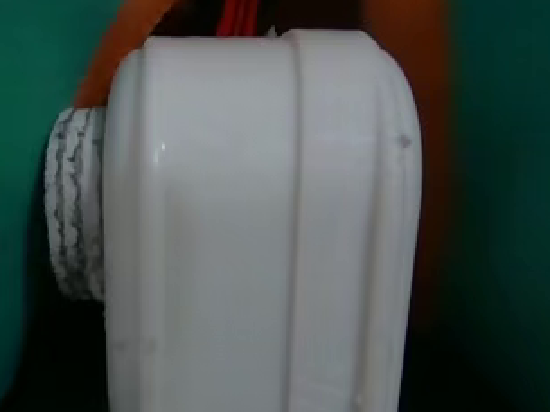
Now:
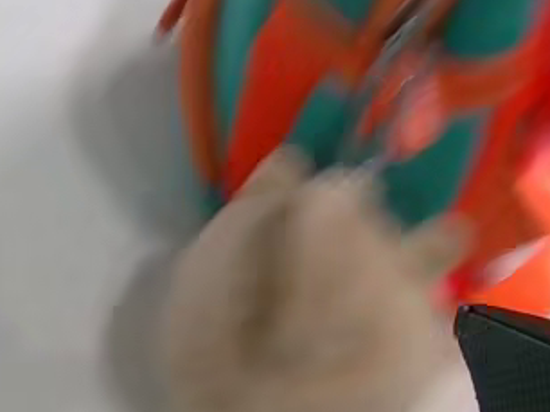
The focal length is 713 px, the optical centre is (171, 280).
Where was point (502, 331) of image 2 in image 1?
on the gripper
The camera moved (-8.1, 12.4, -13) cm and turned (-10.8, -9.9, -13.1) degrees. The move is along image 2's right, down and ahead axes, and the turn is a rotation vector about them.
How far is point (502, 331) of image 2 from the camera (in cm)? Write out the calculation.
In image 1: it moves with the camera, so can't triangulate
Estimated depth ≈ 9.2 cm
